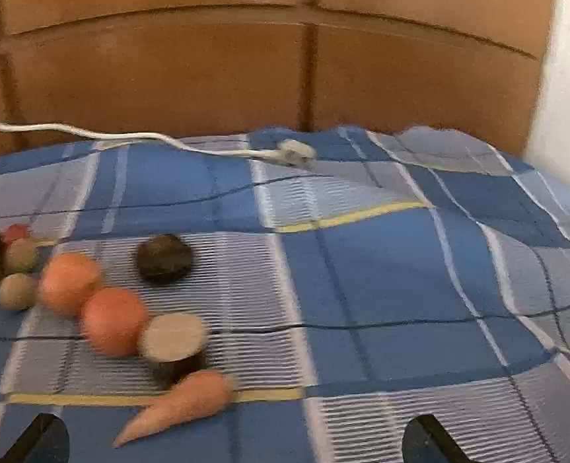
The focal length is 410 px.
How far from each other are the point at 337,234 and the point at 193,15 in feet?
1.04

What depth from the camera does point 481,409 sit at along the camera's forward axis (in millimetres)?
193

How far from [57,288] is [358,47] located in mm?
444

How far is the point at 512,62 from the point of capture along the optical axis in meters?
0.51

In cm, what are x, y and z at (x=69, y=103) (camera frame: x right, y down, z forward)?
(-26.5, -17.3, 44.7)

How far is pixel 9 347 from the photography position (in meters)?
0.20

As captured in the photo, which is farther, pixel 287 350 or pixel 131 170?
pixel 131 170

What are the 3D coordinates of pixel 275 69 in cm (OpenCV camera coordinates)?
(-0.8, -20.4, 48.0)

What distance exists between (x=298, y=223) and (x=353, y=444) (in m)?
0.19

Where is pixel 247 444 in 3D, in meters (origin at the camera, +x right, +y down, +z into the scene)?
(-0.016, 0.097, 0.168)

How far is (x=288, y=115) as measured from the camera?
518 millimetres

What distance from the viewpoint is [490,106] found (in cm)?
54.8

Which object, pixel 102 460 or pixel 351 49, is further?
pixel 351 49

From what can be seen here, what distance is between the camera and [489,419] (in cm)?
18.6

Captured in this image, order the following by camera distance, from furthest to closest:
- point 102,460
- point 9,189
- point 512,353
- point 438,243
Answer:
point 9,189
point 438,243
point 512,353
point 102,460

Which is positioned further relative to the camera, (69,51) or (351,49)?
(351,49)

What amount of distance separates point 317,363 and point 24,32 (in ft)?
1.63

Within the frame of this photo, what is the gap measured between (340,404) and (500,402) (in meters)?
0.10

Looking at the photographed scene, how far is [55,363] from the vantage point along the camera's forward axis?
0.639ft

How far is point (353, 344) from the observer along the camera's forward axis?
0.23m

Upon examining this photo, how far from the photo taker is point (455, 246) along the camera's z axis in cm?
29.6

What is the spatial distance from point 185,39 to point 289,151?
0.20 m

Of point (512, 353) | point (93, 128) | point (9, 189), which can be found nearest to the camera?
point (512, 353)
